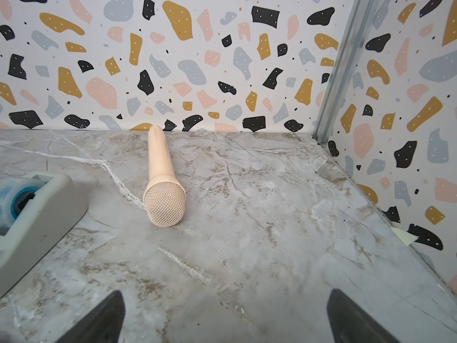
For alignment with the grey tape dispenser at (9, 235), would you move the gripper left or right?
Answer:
To reach the grey tape dispenser at (9, 235), the hand has to go left.
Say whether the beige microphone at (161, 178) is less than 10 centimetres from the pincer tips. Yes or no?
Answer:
no
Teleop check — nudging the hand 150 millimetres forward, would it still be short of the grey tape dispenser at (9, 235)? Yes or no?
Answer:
no
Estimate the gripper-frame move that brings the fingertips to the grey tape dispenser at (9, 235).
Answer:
In the end effector's own frame, reaching the grey tape dispenser at (9, 235) takes a move of 19.5 centimetres to the left, 3.7 centimetres down and 8.6 centimetres forward.
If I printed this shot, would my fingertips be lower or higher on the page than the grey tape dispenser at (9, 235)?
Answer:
In the shot, the fingertips appear lower than the grey tape dispenser at (9, 235).
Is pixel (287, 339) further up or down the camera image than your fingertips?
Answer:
In the camera image, pixel (287, 339) appears further down.
